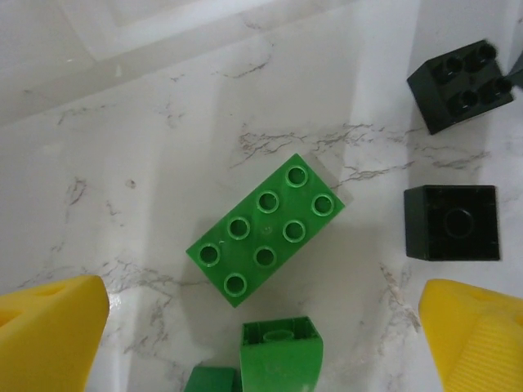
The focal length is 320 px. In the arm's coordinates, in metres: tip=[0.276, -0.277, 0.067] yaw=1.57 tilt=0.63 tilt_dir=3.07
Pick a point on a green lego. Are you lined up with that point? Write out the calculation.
Green lego: pixel (206, 379)
Spot straight below the gripper: (259, 277)
Offset right in the image ~ -0.022 m
Offset up in the image ~ -0.044 m
Image right, in the arm's axes = (cos(yaw), sin(yaw)) = (cos(1.57), sin(1.57)) = (0.001, 1.000)
Image up, in the arm's axes = (-sin(yaw), cos(yaw)) = (-1.000, 0.001)
Move = offset right * image right + offset up * image up = -0.022 * (0.001, 1.000) + (-0.044) * (-1.000, 0.001) = (0.044, -0.022) m
New position = tip + move = (0.276, -0.277) + (0.044, -0.022) = (0.320, -0.299) m
Length of the move = sqrt(0.044**2 + (-0.022)**2) = 0.049 m
Lined up (within 0.02 m)? 0.049 >= 0.02, so no
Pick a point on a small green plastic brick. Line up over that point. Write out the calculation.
Small green plastic brick: pixel (286, 211)
Spot straight below the gripper: (259, 277)
Offset right in the image ~ 0.010 m
Offset up in the image ~ 0.027 m
Image right, in the arm's axes = (cos(yaw), sin(yaw)) = (cos(1.57), sin(1.57)) = (0.001, 1.000)
Image up, in the arm's axes = (-sin(yaw), cos(yaw)) = (-1.000, 0.001)
Move = offset right * image right + offset up * image up = 0.010 * (0.001, 1.000) + 0.027 * (-1.000, 0.001) = (-0.027, 0.010) m
New position = tip + move = (0.276, -0.277) + (-0.027, 0.010) = (0.249, -0.267) m
Length of the move = sqrt((-0.027)**2 + 0.010**2) = 0.029 m
Lined up already (within 0.02 m)? 0.029 >= 0.02, so no
